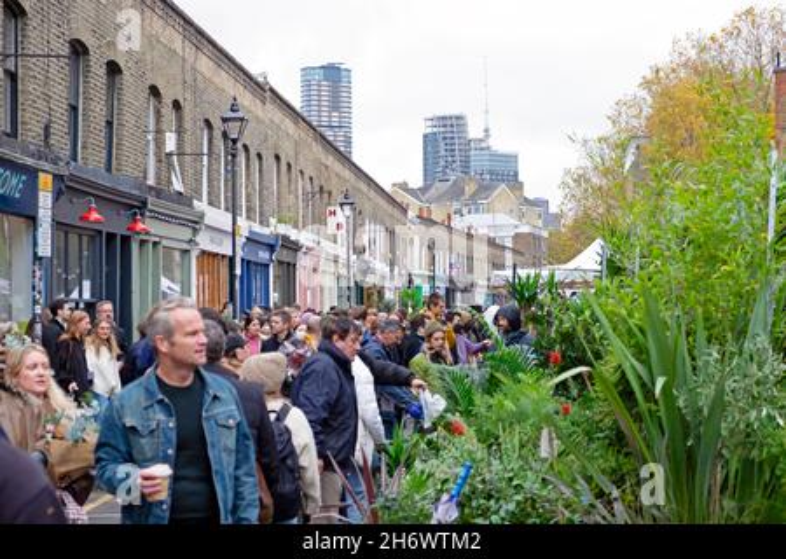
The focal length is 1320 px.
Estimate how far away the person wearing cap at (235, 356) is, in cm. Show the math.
Edges: (238, 333), (234, 372)
Physical size: about 26.1 cm
Apparent size = sqrt((238 - 234)^2 + (372 - 333)^2) = 39 px
Depth = focal length * physical size / apparent size = 1320 * 26.1 / 39 = 883.4 cm
